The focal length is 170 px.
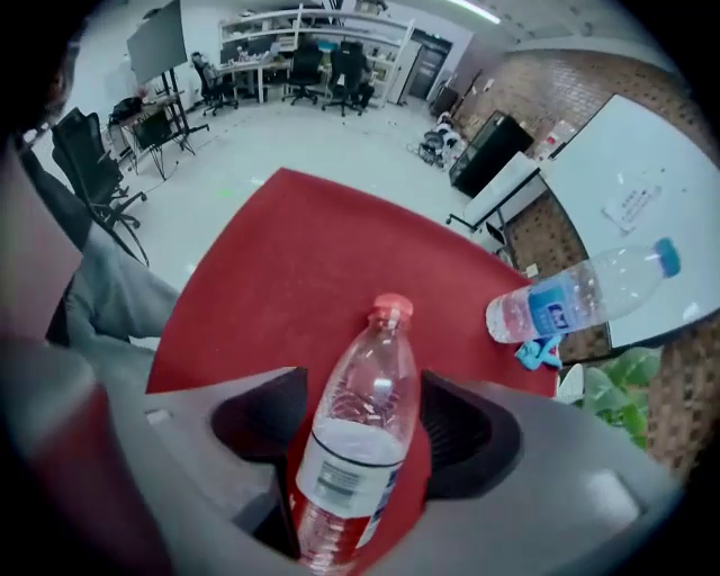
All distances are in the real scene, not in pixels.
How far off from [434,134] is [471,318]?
3253mm

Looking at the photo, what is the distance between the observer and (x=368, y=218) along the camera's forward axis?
0.202m

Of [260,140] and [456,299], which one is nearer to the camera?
[456,299]

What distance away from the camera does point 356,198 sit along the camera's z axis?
0.665 feet

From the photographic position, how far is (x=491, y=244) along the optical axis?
1.347m

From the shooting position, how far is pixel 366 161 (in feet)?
5.114

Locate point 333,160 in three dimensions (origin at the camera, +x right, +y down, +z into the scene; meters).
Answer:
(-0.271, -1.237, 1.443)

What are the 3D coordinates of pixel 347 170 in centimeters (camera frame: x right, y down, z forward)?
(-13.3, -109.0, 142.5)

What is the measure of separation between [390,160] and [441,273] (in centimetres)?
207.1

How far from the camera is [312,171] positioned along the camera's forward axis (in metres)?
1.314

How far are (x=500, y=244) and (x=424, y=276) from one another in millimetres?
1686

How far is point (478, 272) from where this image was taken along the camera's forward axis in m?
0.218

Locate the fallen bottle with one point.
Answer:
[361,416]

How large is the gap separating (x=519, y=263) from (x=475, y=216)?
2.011 ft

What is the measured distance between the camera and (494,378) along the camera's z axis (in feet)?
0.555

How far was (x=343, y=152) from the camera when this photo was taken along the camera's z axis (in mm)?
1537

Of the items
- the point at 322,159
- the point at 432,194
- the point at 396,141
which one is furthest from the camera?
the point at 396,141

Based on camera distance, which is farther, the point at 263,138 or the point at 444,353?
the point at 263,138
